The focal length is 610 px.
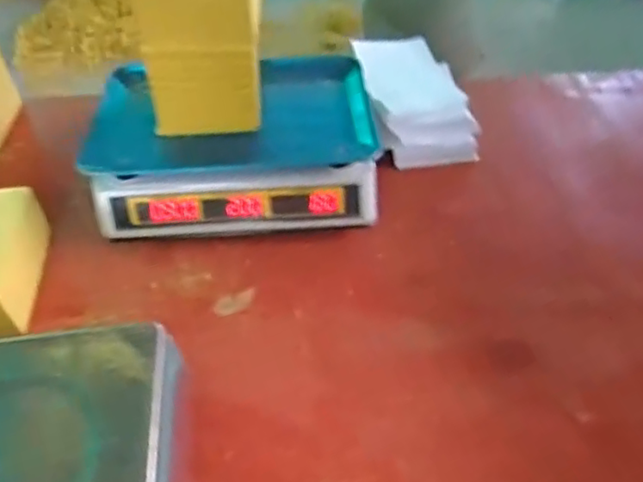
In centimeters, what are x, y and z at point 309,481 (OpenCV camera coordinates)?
(-1.0, 20.2, 51.2)

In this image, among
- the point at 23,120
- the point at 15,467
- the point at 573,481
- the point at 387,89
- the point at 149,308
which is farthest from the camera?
the point at 23,120

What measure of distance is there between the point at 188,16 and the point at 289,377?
37.5cm

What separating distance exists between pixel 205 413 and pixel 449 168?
1.424ft

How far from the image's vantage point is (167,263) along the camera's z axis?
690 millimetres

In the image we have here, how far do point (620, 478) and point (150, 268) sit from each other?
1.650ft

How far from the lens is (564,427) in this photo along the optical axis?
0.534 metres

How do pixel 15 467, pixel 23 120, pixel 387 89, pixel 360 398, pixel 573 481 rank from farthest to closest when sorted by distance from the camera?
pixel 23 120, pixel 387 89, pixel 360 398, pixel 573 481, pixel 15 467

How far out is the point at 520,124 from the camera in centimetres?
100.3

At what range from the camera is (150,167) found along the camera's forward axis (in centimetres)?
67.9

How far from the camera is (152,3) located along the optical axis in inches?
24.07

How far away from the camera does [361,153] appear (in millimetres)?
678

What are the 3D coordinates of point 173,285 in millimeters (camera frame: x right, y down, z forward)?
(-162, 49, 668)

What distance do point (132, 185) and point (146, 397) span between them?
289 millimetres

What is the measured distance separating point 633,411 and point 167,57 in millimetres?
566

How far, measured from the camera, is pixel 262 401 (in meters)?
0.560

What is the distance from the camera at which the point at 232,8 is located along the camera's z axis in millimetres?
616

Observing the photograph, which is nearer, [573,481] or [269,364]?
[573,481]

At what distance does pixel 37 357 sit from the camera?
1.557 feet

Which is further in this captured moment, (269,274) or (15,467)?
(269,274)

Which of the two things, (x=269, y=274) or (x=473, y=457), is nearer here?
(x=473, y=457)

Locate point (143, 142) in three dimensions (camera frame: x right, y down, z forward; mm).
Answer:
(-203, -112, 693)

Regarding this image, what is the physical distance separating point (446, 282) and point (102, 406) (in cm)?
36.3
